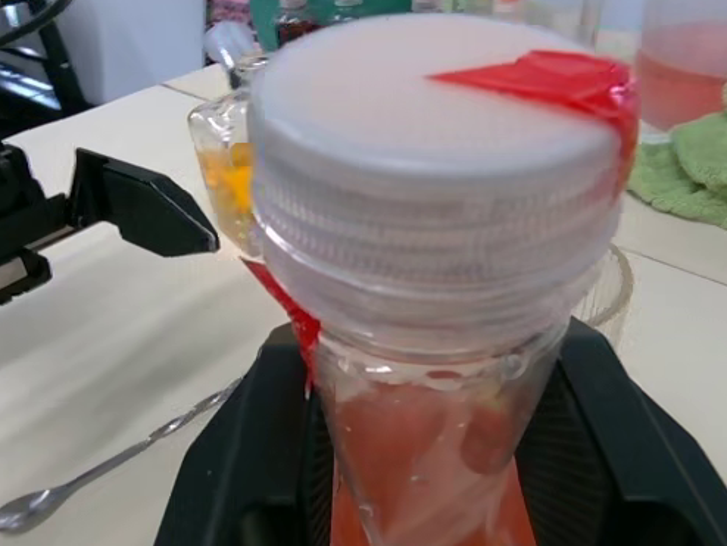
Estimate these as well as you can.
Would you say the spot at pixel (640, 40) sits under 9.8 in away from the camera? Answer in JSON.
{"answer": false}
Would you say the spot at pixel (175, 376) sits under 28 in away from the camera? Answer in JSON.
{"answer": true}
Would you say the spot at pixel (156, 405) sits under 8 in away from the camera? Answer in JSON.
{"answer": false}
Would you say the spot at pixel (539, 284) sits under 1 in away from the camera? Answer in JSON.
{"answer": false}
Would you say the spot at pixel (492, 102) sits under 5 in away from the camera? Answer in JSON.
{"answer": true}
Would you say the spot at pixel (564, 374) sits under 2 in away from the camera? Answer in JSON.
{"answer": false}
